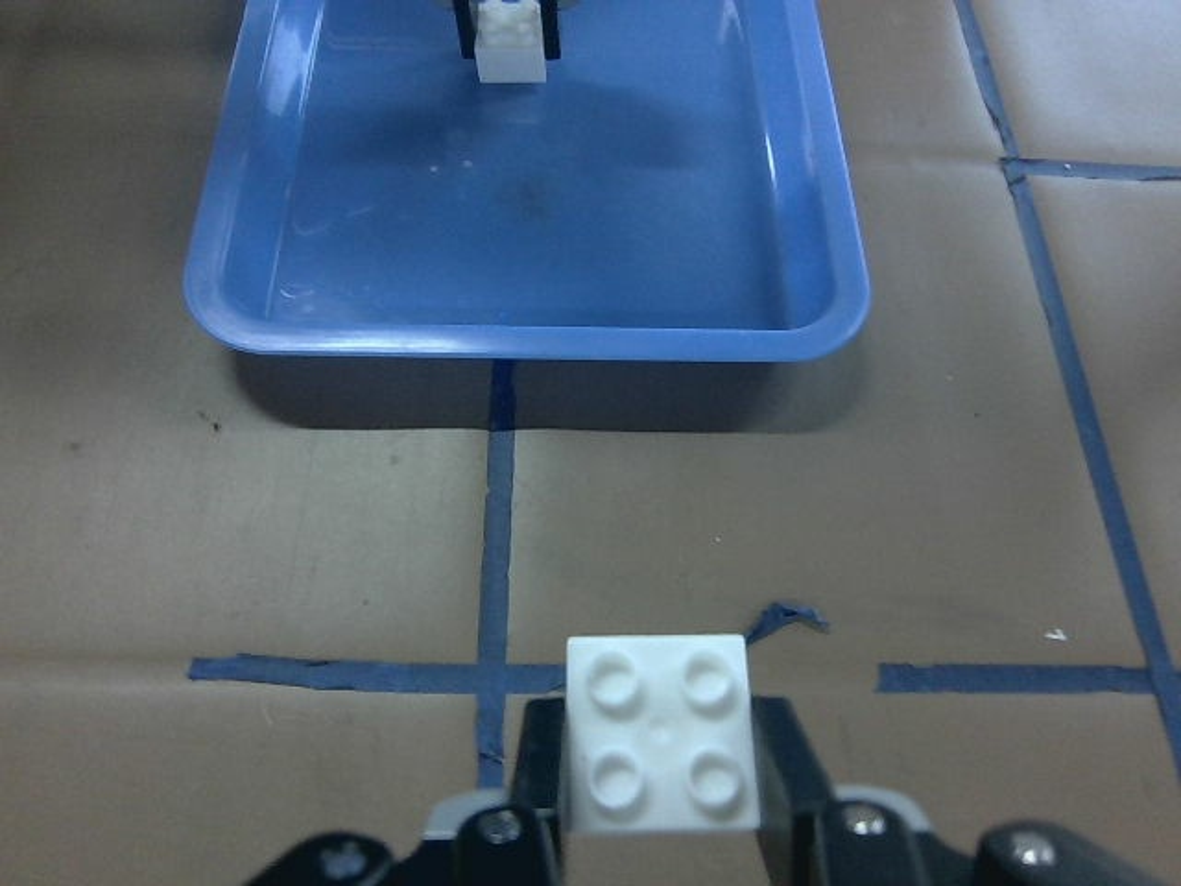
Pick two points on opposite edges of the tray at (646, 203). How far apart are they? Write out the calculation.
Real size: about 25.9 cm
Edge pixels: (207, 180), (847, 180)
Size in the image = 847 - 207 = 640 px
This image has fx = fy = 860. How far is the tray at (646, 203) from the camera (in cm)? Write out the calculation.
Distance = focal length * real size / size in the image = 860 * 25.9 / 640 = 34.8 cm
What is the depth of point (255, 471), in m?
0.319
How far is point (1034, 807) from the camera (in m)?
0.283
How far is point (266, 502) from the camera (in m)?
0.314
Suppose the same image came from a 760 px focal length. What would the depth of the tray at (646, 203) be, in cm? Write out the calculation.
Distance = focal length * real size / size in the image = 760 * 25.9 / 640 = 30.8 cm
